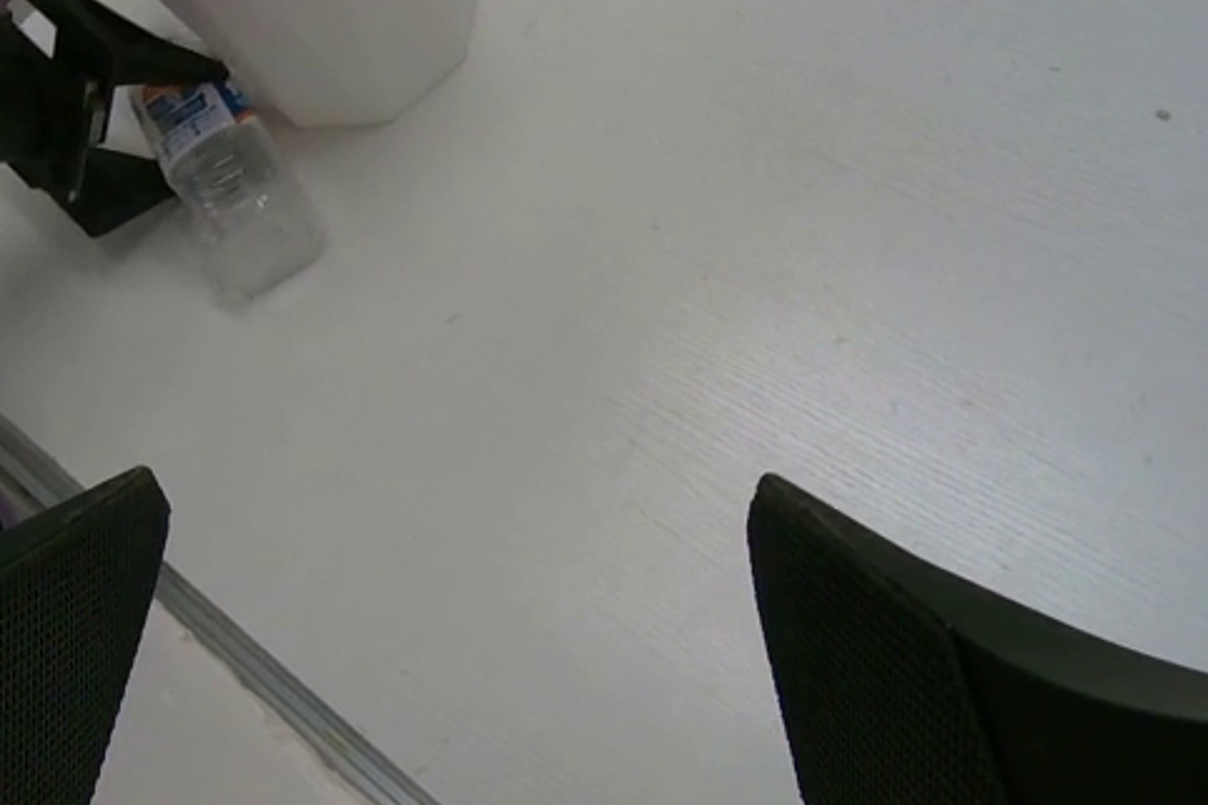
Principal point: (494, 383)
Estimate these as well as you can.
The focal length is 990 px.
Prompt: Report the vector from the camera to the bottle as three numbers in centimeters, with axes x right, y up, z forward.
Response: (-15.0, 11.0, 56.5)

